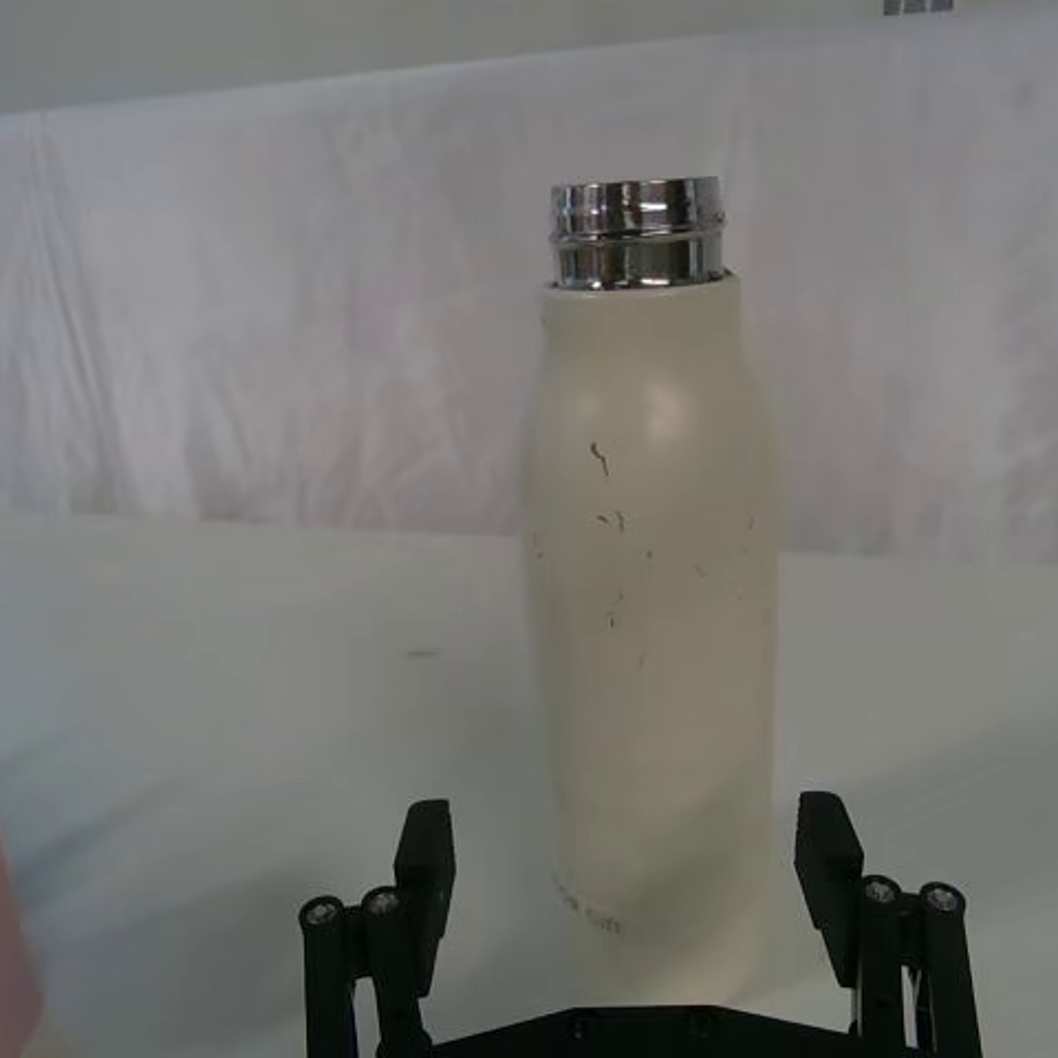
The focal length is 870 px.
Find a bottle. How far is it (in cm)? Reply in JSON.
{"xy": [651, 505], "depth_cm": 18.9}
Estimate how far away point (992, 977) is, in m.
0.26
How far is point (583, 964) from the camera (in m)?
0.25
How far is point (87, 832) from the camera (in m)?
0.34
